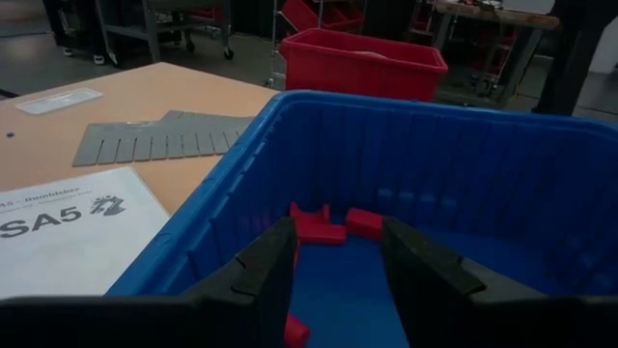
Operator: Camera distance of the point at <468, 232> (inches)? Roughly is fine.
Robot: 16
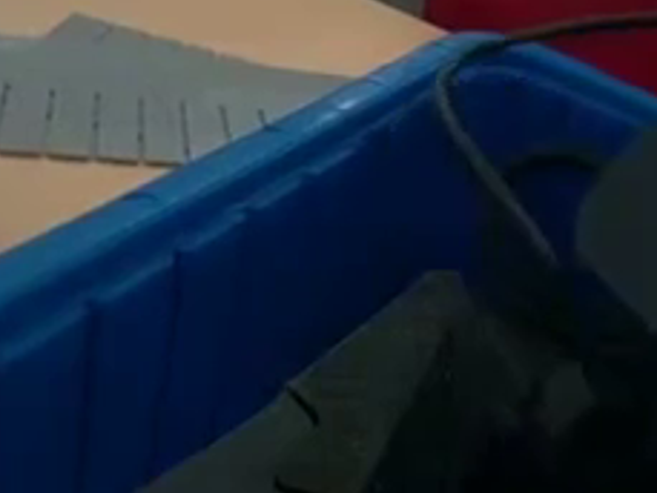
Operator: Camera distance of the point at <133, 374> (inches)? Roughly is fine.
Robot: 11
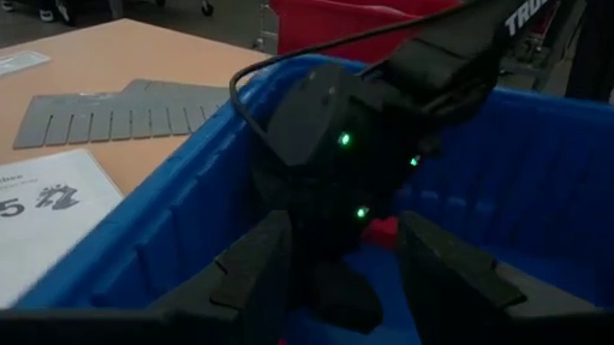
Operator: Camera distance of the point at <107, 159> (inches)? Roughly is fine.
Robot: 23
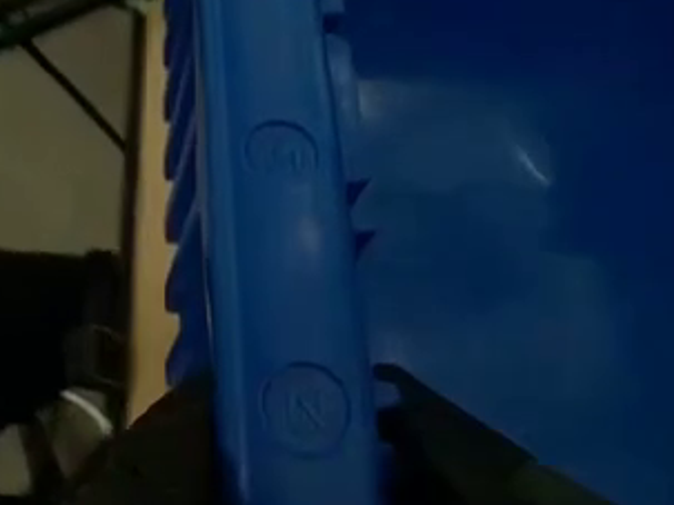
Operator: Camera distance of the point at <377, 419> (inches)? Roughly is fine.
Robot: 3
